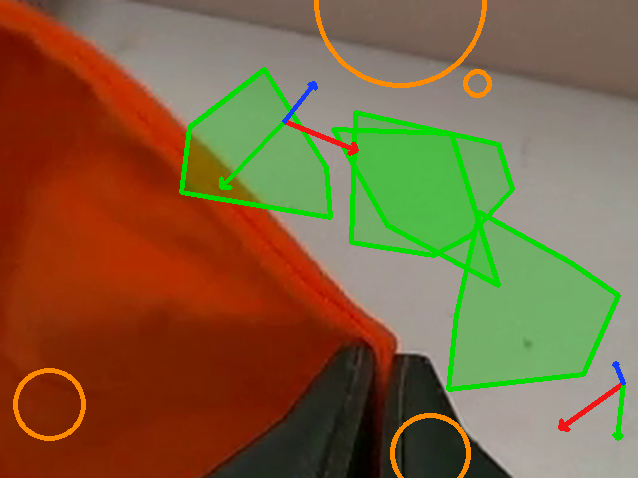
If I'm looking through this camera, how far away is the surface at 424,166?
Around 68.8 centimeters.

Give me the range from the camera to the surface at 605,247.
About 60.6 centimeters.

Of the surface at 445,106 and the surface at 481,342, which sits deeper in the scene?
That's the surface at 445,106.

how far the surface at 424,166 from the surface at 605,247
About 15.1 centimeters apart.

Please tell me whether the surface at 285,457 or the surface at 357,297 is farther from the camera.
The more distant is the surface at 357,297.

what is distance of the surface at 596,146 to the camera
65.7 centimeters.

